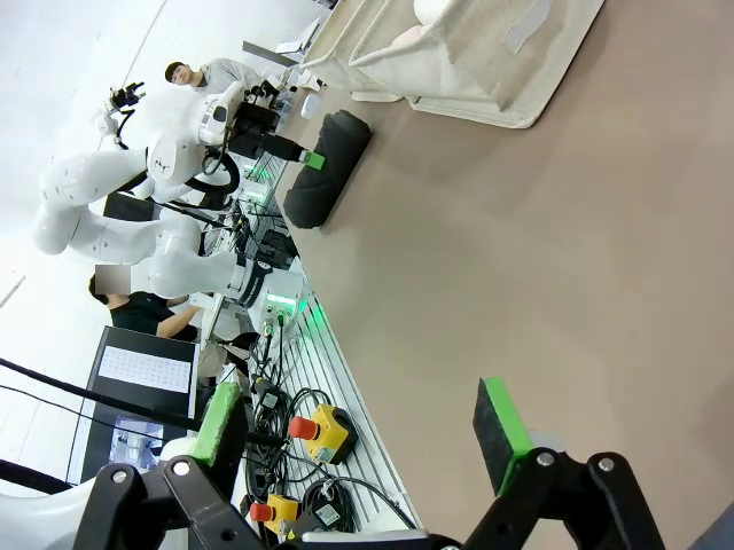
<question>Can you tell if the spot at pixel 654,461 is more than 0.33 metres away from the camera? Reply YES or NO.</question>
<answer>NO</answer>
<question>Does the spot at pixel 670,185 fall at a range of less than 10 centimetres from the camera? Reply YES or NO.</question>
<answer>NO</answer>
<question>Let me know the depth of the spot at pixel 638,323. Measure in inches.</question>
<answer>8.3</answer>
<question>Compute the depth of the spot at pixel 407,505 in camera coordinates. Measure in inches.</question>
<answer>19.9</answer>
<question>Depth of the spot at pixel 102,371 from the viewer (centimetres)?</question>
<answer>112.3</answer>
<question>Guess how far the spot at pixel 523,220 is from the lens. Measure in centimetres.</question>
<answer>32.1</answer>
